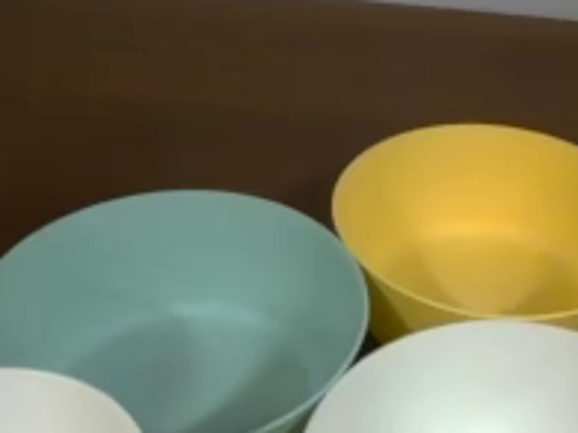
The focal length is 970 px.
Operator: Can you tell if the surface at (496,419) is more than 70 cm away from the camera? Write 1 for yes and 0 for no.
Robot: 0
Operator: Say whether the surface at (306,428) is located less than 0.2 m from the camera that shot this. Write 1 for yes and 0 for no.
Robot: 0
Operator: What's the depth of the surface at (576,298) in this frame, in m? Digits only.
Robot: 0.370
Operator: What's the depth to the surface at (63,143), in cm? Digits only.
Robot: 47.9
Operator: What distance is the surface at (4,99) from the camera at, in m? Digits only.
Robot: 0.513
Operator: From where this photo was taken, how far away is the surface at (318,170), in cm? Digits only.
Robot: 45.6
